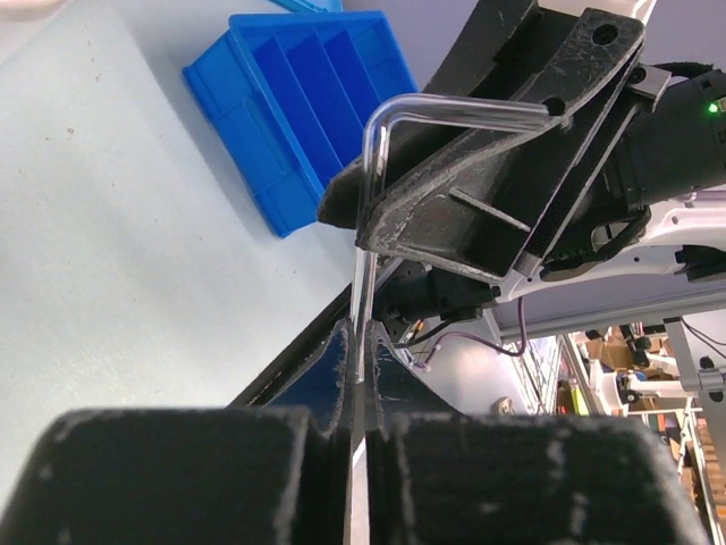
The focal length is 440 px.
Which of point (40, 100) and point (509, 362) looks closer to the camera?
point (40, 100)

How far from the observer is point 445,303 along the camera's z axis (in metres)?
0.551

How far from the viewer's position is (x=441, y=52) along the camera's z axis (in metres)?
0.736

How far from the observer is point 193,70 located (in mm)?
413

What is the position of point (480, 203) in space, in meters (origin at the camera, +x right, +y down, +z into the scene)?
(0.040, -0.025, 0.155)

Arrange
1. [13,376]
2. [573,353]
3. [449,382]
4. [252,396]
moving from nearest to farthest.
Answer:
1. [13,376]
2. [252,396]
3. [449,382]
4. [573,353]

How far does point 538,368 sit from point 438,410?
42.08 inches

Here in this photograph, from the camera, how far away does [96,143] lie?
340 mm

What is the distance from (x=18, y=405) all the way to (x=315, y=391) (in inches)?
10.78

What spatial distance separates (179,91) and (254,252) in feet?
0.546

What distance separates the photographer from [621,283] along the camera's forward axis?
0.765 meters

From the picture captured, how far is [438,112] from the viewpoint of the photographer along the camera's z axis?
0.119 meters

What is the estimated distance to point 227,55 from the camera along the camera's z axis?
1.274 ft

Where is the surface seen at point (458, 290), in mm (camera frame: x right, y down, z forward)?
(111, 17, 537)

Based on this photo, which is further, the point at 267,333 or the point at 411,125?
the point at 267,333

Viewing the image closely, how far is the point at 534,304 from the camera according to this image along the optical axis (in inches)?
33.24

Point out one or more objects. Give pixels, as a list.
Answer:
- bent clear tube (363, 282)

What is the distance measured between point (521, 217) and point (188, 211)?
31.4 cm
